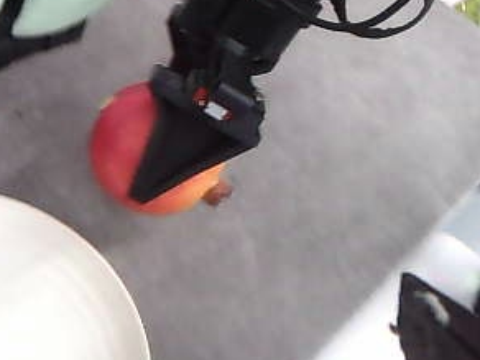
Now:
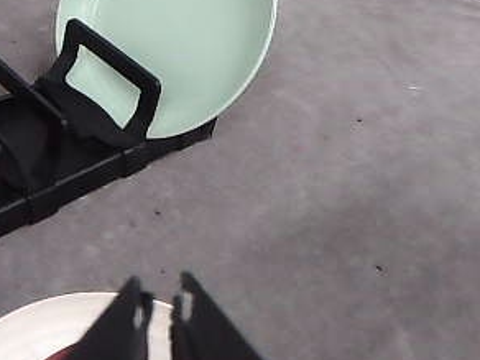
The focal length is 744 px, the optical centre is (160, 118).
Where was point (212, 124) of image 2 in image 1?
[82, 27]
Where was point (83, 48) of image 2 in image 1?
out of view
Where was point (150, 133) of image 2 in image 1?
[15, 30]
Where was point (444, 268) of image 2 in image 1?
[292, 183]
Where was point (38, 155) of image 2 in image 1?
out of view
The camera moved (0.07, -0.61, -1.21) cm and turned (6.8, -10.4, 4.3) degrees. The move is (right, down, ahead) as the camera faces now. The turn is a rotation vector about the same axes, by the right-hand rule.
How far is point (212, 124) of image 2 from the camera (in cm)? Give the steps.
Same point in image 1: (82, 27)
Lens distortion: small
Corrected for the turn = (82, 27) rotated by (-6.8, 10.4, -4.3) degrees = (214, 117)
Parallax in y = 117 - 124 = -7 px, too small to triangulate
Depth by eye: about 64.2 cm
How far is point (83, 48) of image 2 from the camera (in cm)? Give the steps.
Same point in image 1: out of view, so can't triangulate
Depth by eye: about 61.6 cm
